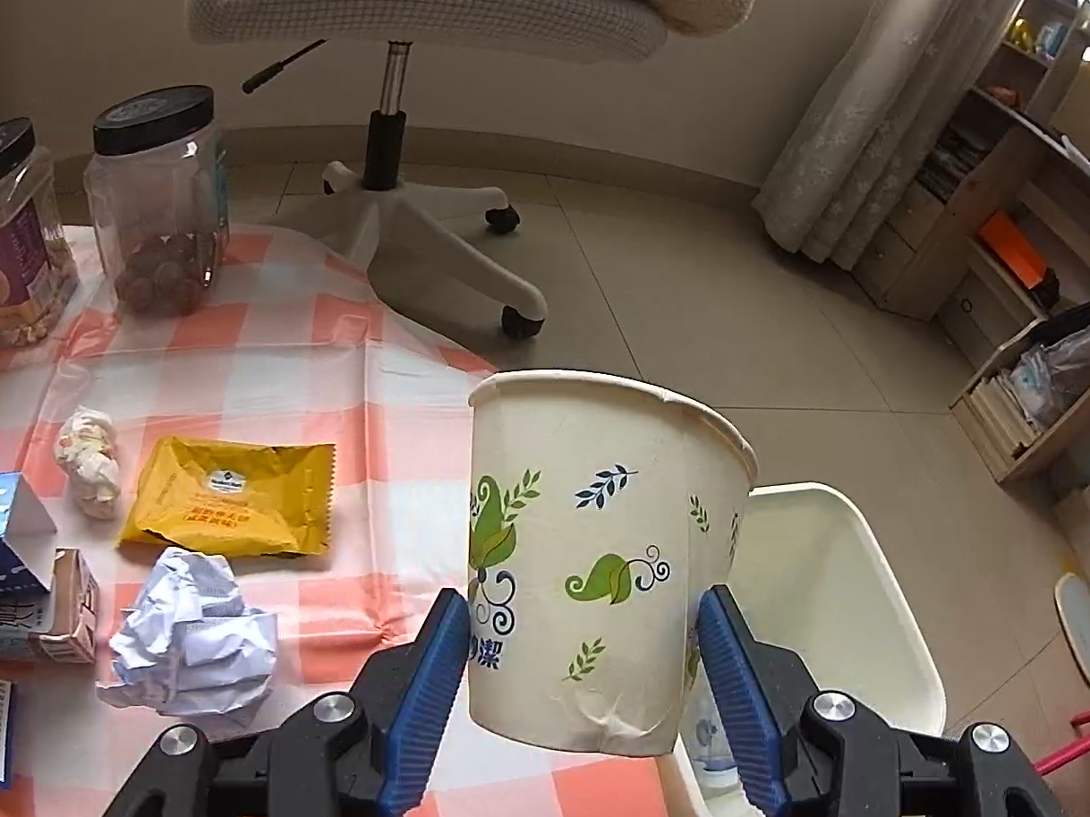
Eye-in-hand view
### If the yellow packet at (205,493) were in the middle of the frame, which direction, left or right, would the camera turn to put the paper cup there instead?
right

### In the camera's view, which way would the yellow packet at (205,493) need to slide to line up with the paper cup: right or left?
right

### Which half, bottom or top, does the white bin at (812,582) occupy after the frame is given a three-quarter turn anticlockwise?
bottom

